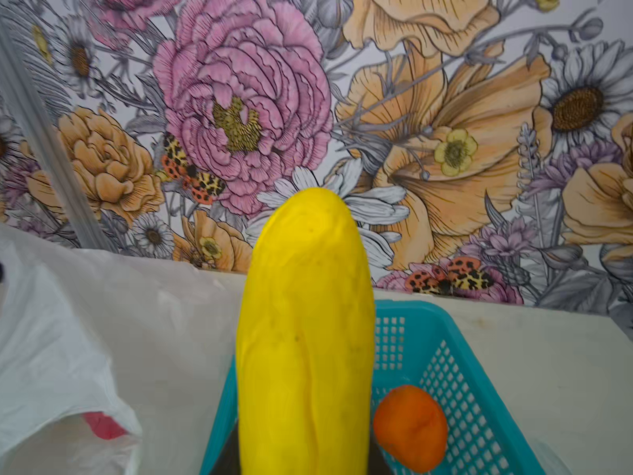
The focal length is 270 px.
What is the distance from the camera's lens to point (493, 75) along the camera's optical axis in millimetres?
390

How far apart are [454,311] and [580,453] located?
220 millimetres

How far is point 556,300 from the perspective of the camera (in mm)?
513

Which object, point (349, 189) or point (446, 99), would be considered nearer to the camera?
point (446, 99)

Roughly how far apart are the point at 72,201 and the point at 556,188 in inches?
39.77

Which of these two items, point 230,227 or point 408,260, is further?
point 230,227

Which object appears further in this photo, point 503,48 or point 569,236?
point 569,236

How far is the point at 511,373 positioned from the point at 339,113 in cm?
44.5

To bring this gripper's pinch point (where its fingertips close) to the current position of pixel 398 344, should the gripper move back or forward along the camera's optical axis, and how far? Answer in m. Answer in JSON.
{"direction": "forward", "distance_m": 0.280}

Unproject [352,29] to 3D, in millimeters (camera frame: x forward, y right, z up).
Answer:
(402, 50, 279)

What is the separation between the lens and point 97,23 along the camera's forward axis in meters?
0.472

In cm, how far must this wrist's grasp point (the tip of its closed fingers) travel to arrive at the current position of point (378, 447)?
3.5

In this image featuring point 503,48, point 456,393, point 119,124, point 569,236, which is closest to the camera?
point 456,393

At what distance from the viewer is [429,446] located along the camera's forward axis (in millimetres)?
261

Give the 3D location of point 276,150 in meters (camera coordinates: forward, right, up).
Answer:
(0.502, -0.077, 0.150)

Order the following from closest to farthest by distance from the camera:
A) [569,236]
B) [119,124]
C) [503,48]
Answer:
1. [503,48]
2. [569,236]
3. [119,124]

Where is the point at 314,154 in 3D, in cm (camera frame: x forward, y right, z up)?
(48.9, -0.7, 13.9)

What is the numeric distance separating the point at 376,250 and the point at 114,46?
60.8 centimetres

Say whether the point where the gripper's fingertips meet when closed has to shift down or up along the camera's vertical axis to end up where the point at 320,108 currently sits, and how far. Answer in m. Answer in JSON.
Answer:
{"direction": "up", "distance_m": 0.254}

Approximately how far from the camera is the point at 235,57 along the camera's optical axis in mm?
450

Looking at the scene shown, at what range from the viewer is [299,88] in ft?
1.474

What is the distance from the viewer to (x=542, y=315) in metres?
0.479

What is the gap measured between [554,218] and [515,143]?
13.6 cm

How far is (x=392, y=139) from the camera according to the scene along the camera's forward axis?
45.1cm

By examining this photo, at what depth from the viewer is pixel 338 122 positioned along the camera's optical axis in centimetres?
45.8

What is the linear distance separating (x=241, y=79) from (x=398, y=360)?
0.490m

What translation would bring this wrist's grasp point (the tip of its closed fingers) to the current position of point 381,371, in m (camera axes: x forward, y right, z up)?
(0.291, 0.100, -0.126)
